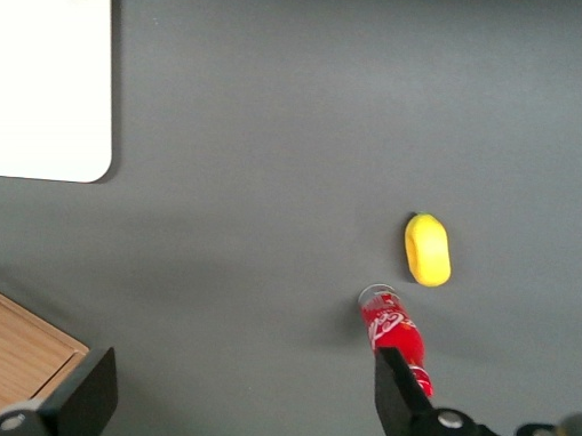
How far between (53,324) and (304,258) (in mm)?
345

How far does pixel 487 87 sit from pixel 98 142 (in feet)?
1.495

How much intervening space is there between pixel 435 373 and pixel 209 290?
31.2 cm

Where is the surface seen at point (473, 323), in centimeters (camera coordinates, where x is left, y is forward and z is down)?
(-23.0, 57.2, 13.3)

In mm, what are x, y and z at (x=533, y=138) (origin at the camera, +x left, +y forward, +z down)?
(-279, 518, -92)

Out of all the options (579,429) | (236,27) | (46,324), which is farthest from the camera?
(46,324)

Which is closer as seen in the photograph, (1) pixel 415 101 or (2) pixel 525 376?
(1) pixel 415 101

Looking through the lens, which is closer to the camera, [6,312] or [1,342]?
[1,342]

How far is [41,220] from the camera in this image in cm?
53.6

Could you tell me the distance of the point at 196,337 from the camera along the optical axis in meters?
0.574

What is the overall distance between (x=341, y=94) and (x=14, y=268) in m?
0.467

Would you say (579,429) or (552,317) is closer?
(579,429)

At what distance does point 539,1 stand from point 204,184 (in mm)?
426

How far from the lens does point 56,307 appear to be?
0.563m

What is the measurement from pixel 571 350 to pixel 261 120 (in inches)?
19.25

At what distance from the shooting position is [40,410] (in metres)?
0.106

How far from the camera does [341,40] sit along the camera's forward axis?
49.0 centimetres

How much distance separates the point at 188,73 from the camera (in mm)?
496

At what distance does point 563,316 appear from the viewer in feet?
1.871

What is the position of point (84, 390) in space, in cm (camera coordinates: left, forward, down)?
(5.6, 11.7, 4.7)

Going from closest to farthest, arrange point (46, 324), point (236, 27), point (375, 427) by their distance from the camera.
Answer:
point (236, 27)
point (46, 324)
point (375, 427)

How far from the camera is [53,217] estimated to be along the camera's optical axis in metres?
0.535

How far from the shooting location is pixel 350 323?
57.1 cm
